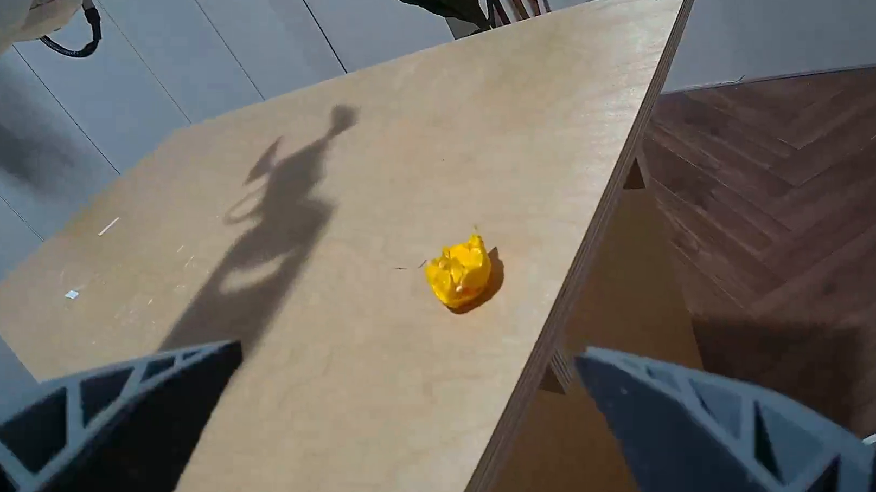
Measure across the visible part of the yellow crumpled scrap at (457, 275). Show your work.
Actual size ≈ 3.6 cm
Edge pixels: (431, 290), (491, 258)
Apparent size = √((491 − 431)² + (290 − 258)²) = 68 px
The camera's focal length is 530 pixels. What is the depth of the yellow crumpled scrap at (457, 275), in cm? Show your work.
Distance from the camera = focal length × actual size / apparent size = 530 × 3.6 / 68 = 28.1 cm
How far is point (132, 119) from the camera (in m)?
2.173
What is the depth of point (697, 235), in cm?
120.5
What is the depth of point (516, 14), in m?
1.632
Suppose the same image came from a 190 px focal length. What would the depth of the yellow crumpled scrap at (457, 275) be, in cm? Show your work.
Distance from the camera = focal length × actual size / apparent size = 190 × 3.6 / 68 = 10.1 cm
